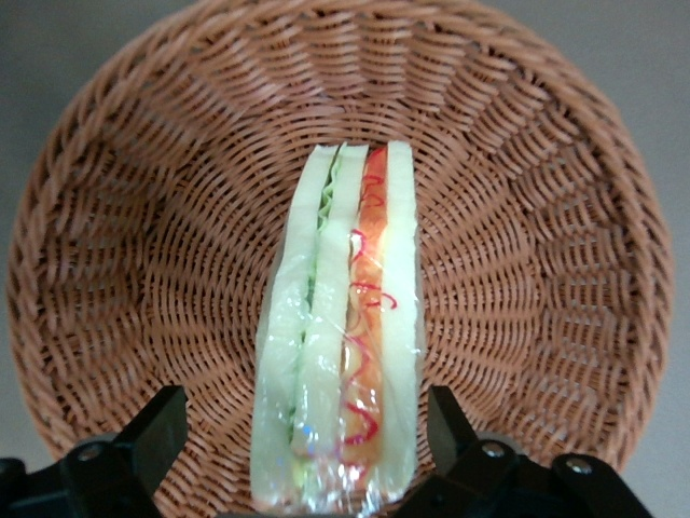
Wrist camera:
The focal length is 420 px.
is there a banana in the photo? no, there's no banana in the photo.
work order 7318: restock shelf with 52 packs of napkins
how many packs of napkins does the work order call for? the work order calls for 52 packs of napkins.
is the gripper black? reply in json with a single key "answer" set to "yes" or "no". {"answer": "yes"}
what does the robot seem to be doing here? it seems to be picking up a wrapped sandwich from a wicker basket, or putting it down there.
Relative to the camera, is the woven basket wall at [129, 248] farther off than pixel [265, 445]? Yes.
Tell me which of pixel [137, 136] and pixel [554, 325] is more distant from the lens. pixel [554, 325]
